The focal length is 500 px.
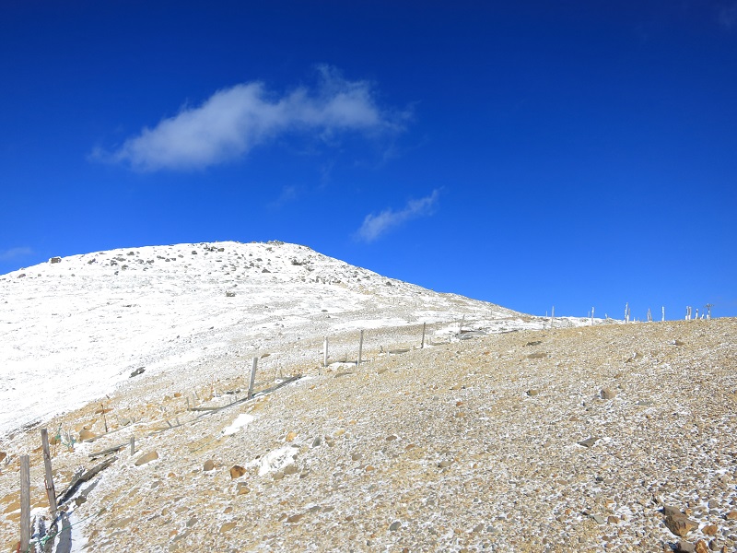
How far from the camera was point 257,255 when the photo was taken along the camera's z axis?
74.3 m

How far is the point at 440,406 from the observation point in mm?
14477

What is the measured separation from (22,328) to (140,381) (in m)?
20.5

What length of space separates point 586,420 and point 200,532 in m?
8.86

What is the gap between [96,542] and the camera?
37.8ft

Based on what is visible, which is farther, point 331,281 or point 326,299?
point 331,281

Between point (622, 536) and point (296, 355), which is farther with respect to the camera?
point (296, 355)

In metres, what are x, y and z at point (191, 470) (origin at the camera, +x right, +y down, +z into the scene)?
(-4.89, 5.35, 13.92)

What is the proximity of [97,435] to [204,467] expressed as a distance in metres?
9.60

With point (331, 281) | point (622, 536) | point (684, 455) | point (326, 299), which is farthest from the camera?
point (331, 281)

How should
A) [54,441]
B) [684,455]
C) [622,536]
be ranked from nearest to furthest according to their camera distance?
[622,536], [684,455], [54,441]

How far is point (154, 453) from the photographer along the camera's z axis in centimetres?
1571

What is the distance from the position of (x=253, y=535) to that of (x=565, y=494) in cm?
598

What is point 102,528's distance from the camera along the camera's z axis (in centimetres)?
1213

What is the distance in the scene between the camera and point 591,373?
14.7 m

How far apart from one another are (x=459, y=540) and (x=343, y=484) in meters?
3.58

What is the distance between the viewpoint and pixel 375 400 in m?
16.2

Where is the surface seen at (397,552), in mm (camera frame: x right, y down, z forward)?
(482, 4580, 8375)

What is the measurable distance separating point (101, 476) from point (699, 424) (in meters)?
16.3

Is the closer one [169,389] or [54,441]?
[54,441]

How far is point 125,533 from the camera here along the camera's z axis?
1151cm

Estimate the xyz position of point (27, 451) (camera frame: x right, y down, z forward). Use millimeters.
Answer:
(-13700, 7007, 20250)

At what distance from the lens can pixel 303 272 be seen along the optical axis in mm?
68688
